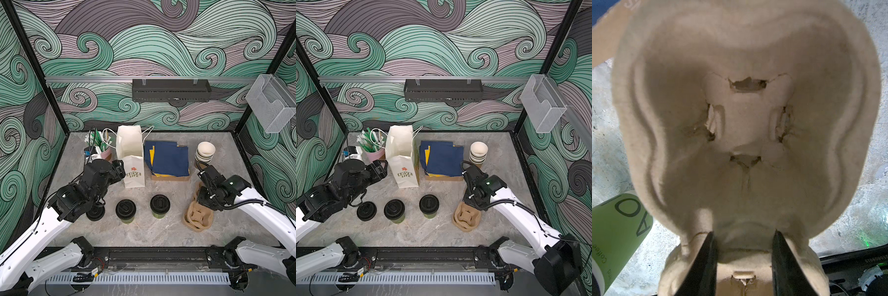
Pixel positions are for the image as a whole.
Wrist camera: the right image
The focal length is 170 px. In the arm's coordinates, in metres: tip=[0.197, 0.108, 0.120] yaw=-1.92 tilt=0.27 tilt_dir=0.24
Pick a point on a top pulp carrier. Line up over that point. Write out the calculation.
Top pulp carrier: pixel (744, 128)
Where the gripper would land: (742, 241)
Offset right in the image ~ -0.005 m
Offset up in the image ~ 0.054 m
Image right, in the arm's axes = (cos(yaw), sin(yaw)) = (cos(-1.92), sin(-1.92)) = (-0.342, -0.940)
Image up, in the arm's axes = (-sin(yaw), cos(yaw)) = (0.940, -0.342)
Move = offset right * image right + offset up * image up = -0.005 * (-0.342, -0.940) + 0.054 * (0.940, -0.342) = (0.052, -0.014) m
Target = tip + move = (0.197, 0.108) + (0.052, -0.014) = (0.249, 0.094) m
Length of the move = sqrt(0.052**2 + (-0.014)**2) = 0.054 m
Lined up before the move (within 0.02 m)? 0.054 >= 0.02, so no
